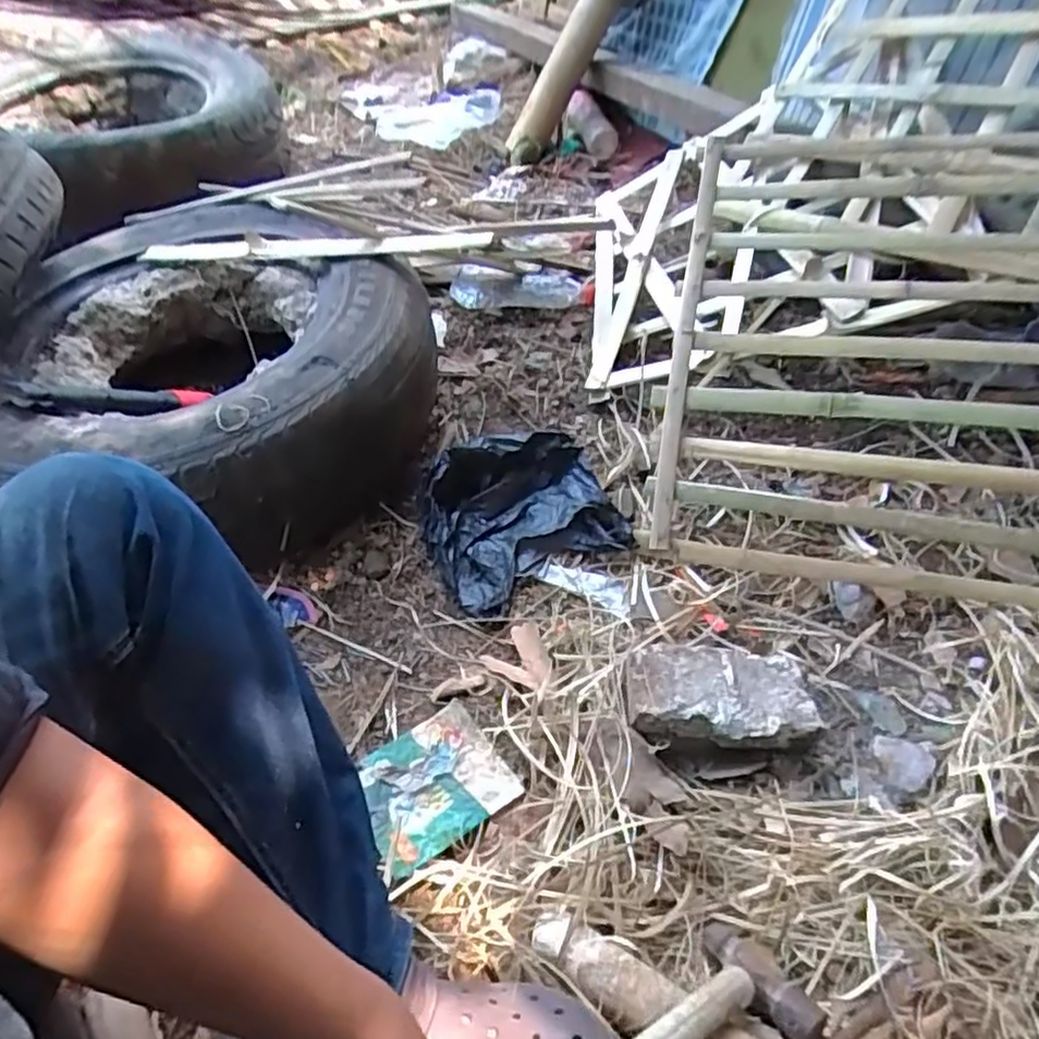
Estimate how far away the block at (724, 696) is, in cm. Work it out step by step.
Edges: (625, 690), (818, 706)
Actual size ≈ 18.0 cm
Apparent size = √((818 - 625)² + (706 - 690)²) = 194 px
Focal length ≈ 730 px
Distance = focal length · actual size / apparent size = 730 · 18.0 / 194 = 67.7 cm
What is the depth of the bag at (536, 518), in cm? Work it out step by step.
Edges: (427, 555), (590, 469)
Actual size ≈ 21.2 cm
Apparent size = √((590 - 427)² + (555 - 469)²) = 184 px
Distance = focal length · actual size / apparent size = 730 · 21.2 / 184 = 84.1 cm
